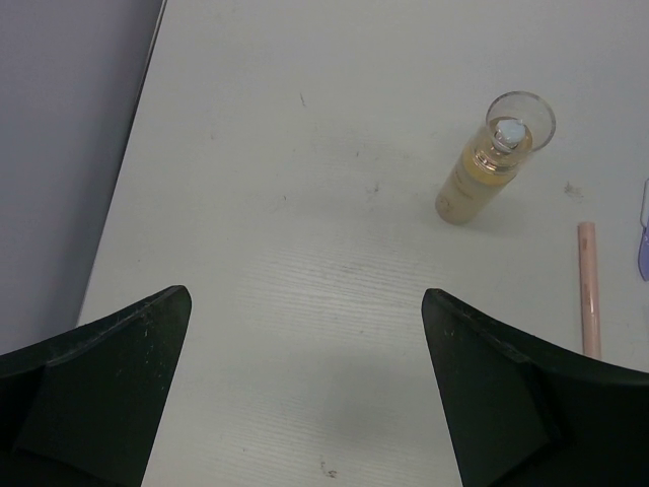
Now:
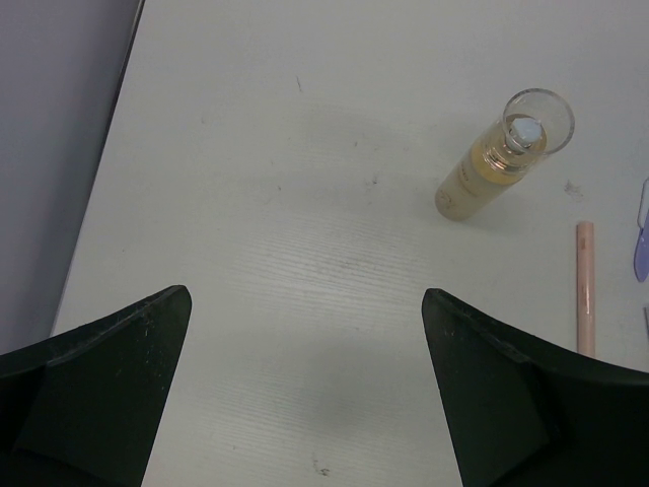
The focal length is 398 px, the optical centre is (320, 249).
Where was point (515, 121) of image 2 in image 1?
[499, 123]
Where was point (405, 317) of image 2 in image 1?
[408, 319]
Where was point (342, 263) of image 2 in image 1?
[346, 268]
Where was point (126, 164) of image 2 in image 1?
[140, 180]
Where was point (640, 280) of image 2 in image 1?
[645, 279]
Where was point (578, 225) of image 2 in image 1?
[579, 226]
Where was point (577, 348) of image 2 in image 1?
[582, 348]
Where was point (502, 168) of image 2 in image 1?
[492, 170]
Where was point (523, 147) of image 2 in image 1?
[509, 148]
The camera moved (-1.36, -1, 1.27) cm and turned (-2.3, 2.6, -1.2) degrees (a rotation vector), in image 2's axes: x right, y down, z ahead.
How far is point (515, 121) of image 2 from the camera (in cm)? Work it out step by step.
In image 1: (499, 123)
Lens distortion: small
Corrected for the turn = (499, 123) rotated by (2.3, -2.6, 1.2) degrees = (483, 111)
Disparity in x = 483 − 515 = -32 px
Pixels from centre = 483 − 320 = 163 px
Depth = (focal length × move right − pixels from centre × move ahead) ÷ disparity = (398 × (-1.36) − 163 × 1.27) ÷ (-32) = (-541.28 − 207.01) ÷ (-32) = -748.29 ÷ (-32) = 23.4 cm
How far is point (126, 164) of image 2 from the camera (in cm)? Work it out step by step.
In image 1: (140, 180)
Lens distortion: small
Corrected for the turn = (140, 180) rotated by (2.3, -2.6, 1.2) degrees = (118, 158)
Disparity in x = 118 − 126 = -8 px, too small to triangulate
Depth by eye ≈ 41.1 cm
